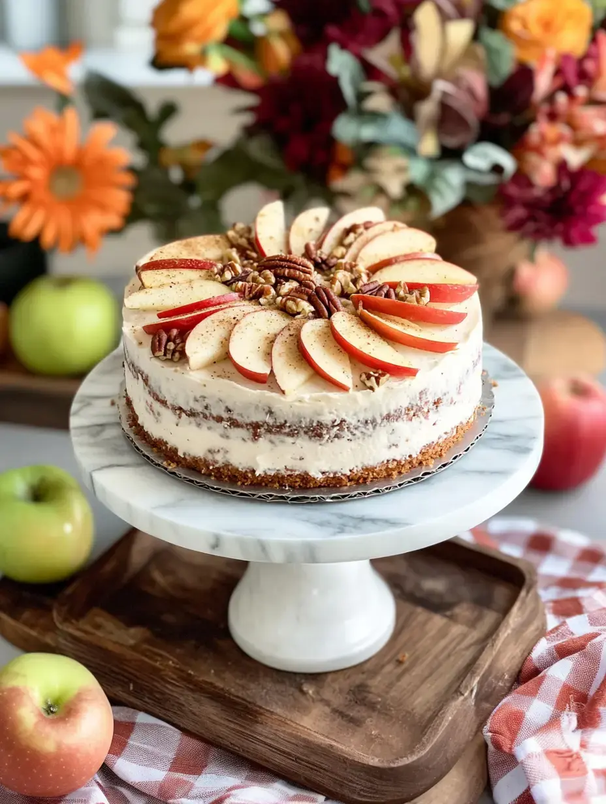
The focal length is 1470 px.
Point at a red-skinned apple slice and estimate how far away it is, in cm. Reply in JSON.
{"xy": [409, 309], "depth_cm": 86.7}
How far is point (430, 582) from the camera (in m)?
1.054
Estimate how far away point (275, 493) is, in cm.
85.2
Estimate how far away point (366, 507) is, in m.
0.848
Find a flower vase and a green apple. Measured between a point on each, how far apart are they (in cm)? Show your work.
Flower vase: at (484, 253), depth ~ 116.1 cm
Green apple: at (63, 325), depth ~ 120.9 cm
Gap across the image ~ 34.5 cm
Depth gap = 120.9 - 116.1 = 4.8 cm
Distance = sqrt(gap across the image**2 + depth gap**2) = sqrt(34.5**2 + 4.8**2) = 34.8 cm
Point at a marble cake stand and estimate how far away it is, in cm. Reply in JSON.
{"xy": [315, 539], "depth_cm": 81.9}
